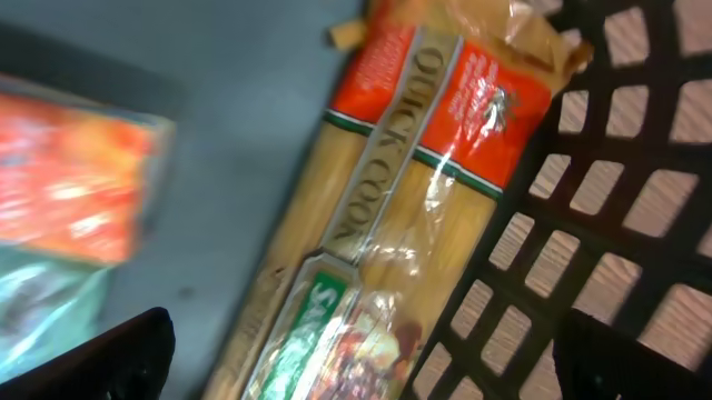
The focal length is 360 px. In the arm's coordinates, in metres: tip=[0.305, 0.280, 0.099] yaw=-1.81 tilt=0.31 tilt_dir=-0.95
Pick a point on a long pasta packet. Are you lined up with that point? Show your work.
Long pasta packet: at (378, 211)
Spot straight below the gripper: (329, 259)
Gap right in the picture ≈ 0.019 m
Gap up in the picture ≈ 0.019 m
Picture right, in the arm's axes = (cos(yaw), sin(yaw)) = (cos(-1.81), sin(-1.81)) = (-0.237, -0.972)
Picture up, in the arm's axes = (-sin(yaw), cos(yaw)) = (0.972, -0.237)
Move = gap right × picture right + gap up × picture up = 0.019 × (-0.237, -0.972) + 0.019 × (0.972, -0.237) = (0.014, -0.023) m
New position = tip + move = (0.305, 0.280) + (0.014, -0.023) = (0.319, 0.257) m
Length of the move = √(0.014² + (-0.023)²) = 0.027 m
Lined up (within 0.02 m)? 0.027 ≥ 0.02, so no
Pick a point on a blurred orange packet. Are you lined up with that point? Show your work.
Blurred orange packet: at (67, 177)
Spot straight below the gripper: (329, 259)
Gap right in the picture ≈ -0.088 m
Gap up in the picture ≈ 0.034 m
Picture right, in the arm's axes = (cos(yaw), sin(yaw)) = (cos(-1.81), sin(-1.81)) = (-0.237, -0.972)
Picture up, in the arm's axes = (-sin(yaw), cos(yaw)) = (0.972, -0.237)
Move = gap right × picture right + gap up × picture up = -0.088 × (-0.237, -0.972) + 0.034 × (0.972, -0.237) = (0.054, 0.077) m
New position = tip + move = (0.305, 0.280) + (0.054, 0.077) = (0.359, 0.357) m
Length of the move = √(0.054² + 0.077²) = 0.094 m
Lined up (within 0.02 m)? 0.094 ≥ 0.02, so no
